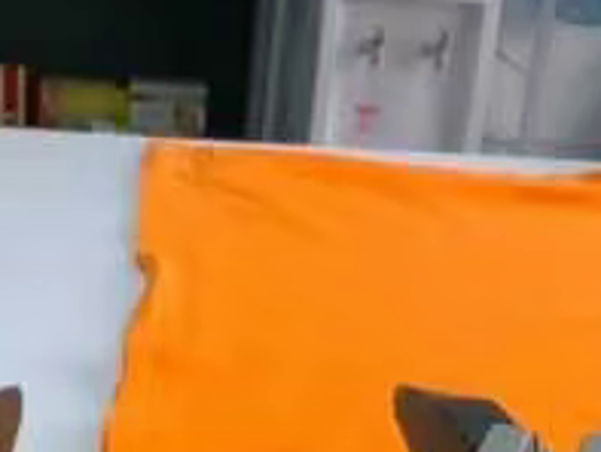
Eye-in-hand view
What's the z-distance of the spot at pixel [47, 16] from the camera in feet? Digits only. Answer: 6.0
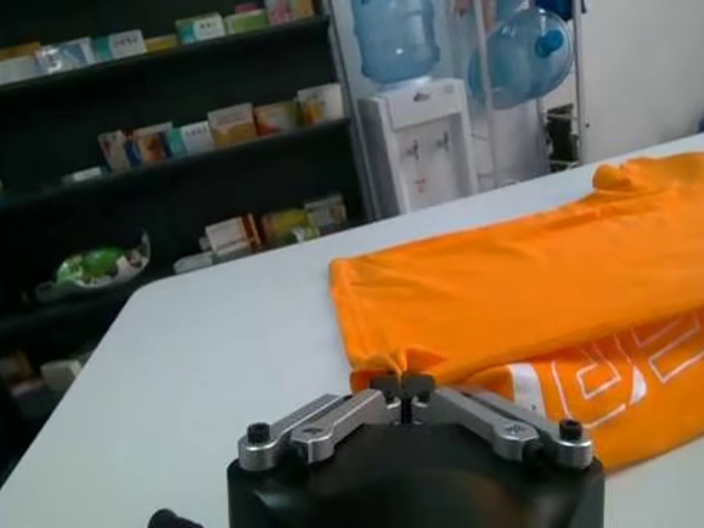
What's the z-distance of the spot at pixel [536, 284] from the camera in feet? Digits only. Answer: 1.3
